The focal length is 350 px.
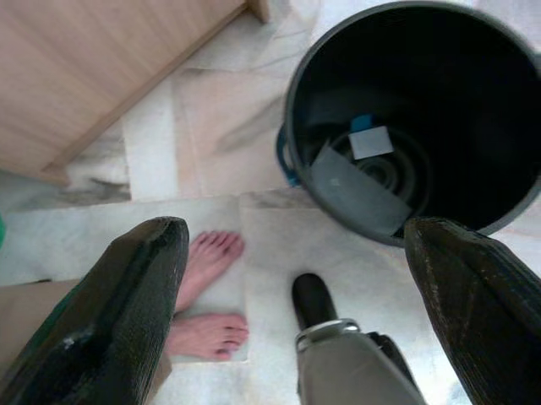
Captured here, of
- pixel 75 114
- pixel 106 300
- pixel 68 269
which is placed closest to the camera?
pixel 106 300

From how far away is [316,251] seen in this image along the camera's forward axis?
0.65 metres

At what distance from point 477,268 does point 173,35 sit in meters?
0.66

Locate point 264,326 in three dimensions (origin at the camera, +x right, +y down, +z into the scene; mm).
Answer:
(-14, 230, 637)

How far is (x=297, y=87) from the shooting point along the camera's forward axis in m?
0.40

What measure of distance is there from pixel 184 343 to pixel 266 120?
45.7cm

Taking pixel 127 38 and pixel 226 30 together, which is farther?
pixel 226 30

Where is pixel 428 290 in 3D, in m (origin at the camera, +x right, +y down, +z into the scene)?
(0.041, 0.023, 0.089)

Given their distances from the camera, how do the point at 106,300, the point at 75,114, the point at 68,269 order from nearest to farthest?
the point at 106,300 → the point at 75,114 → the point at 68,269

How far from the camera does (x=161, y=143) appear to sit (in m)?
0.73

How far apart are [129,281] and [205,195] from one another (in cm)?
64.0

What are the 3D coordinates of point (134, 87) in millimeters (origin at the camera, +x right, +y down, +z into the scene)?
(-262, -225, 651)

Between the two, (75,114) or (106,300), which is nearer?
(106,300)

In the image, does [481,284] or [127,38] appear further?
[127,38]

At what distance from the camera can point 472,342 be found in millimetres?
72

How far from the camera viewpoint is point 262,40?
0.73 m

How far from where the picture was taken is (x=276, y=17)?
2.422 feet

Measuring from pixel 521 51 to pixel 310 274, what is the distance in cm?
45.0

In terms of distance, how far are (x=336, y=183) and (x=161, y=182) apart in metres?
0.36

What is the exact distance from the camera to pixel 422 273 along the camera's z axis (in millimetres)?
92

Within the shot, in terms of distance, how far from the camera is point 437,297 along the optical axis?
85 millimetres

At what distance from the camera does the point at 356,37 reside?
0.42 m

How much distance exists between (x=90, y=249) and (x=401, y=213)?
0.63m
